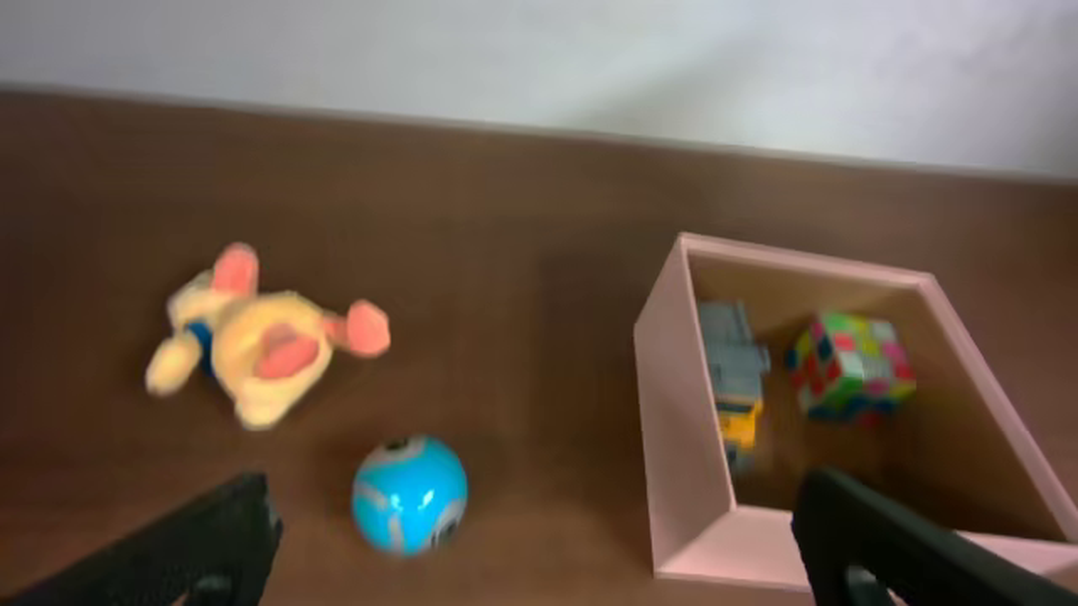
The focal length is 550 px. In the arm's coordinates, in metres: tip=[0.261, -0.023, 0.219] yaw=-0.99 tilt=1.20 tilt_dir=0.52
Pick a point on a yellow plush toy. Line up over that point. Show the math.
Yellow plush toy: pixel (260, 337)
Going straight down, the gripper lands: below the image
Offset right in the image: about -0.128 m
Offset up in the image: about 0.145 m
Image right, in the arm's axes = (cos(yaw), sin(yaw)) = (cos(-0.99), sin(-0.99)) = (0.549, -0.836)
Image up, in the arm's axes = (-sin(yaw), cos(yaw)) = (0.836, 0.549)
Move = offset right * image right + offset up * image up = -0.128 * (0.549, -0.836) + 0.145 * (0.836, 0.549) = (0.051, 0.187) m
Goal = tip + move = (0.261, -0.023) + (0.051, 0.187) = (0.312, 0.164) m
Distance to move = sqrt(0.051^2 + 0.187^2) = 0.194 m
Lined up already (within 0.02 m)? 0.194 >= 0.02, so no
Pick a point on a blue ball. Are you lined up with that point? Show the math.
Blue ball: pixel (410, 487)
Going straight down, the gripper lands: below the image
Offset right in the image: about -0.036 m
Offset up in the image: about 0.073 m
Image right, in the arm's axes = (cos(yaw), sin(yaw)) = (cos(-0.99), sin(-0.99)) = (0.549, -0.836)
Image up, in the arm's axes = (-sin(yaw), cos(yaw)) = (0.836, 0.549)
Move = offset right * image right + offset up * image up = -0.036 * (0.549, -0.836) + 0.073 * (0.836, 0.549) = (0.041, 0.070) m
Goal = tip + move = (0.261, -0.023) + (0.041, 0.070) = (0.302, 0.047) m
Distance to move = sqrt(0.041^2 + 0.070^2) = 0.081 m
Lined up (within 0.02 m)? 0.081 >= 0.02, so no
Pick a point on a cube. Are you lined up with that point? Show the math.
Cube: pixel (848, 364)
Going straight down, the gripper lands: below the image
Offset right in the image: about 0.237 m
Offset up in the image: about 0.181 m
Image right, in the arm's axes = (cos(yaw), sin(yaw)) = (cos(-0.99), sin(-0.99)) = (0.549, -0.836)
Image up, in the arm's axes = (-sin(yaw), cos(yaw)) = (0.836, 0.549)
Move = offset right * image right + offset up * image up = 0.237 * (0.549, -0.836) + 0.181 * (0.836, 0.549) = (0.281, -0.099) m
Goal = tip + move = (0.261, -0.023) + (0.281, -0.099) = (0.542, -0.122) m
Distance to move = sqrt(0.281^2 + (-0.099)^2) = 0.298 m
Lined up (within 0.02 m)? 0.298 >= 0.02, so no
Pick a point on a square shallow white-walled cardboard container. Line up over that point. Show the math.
Square shallow white-walled cardboard container: pixel (952, 460)
Going straight down, the gripper lands: below the image
Offset right in the image: about 0.292 m
Offset up in the image: about 0.121 m
Image right, in the arm's axes = (cos(yaw), sin(yaw)) = (cos(-0.99), sin(-0.99)) = (0.549, -0.836)
Image up, in the arm's axes = (-sin(yaw), cos(yaw)) = (0.836, 0.549)
Move = offset right * image right + offset up * image up = 0.292 * (0.549, -0.836) + 0.121 * (0.836, 0.549) = (0.261, -0.178) m
Goal = tip + move = (0.261, -0.023) + (0.261, -0.178) = (0.522, -0.201) m
Distance to move = sqrt(0.261^2 + (-0.178)^2) = 0.316 m
Lined up already (within 0.02 m)? 0.316 >= 0.02, so no
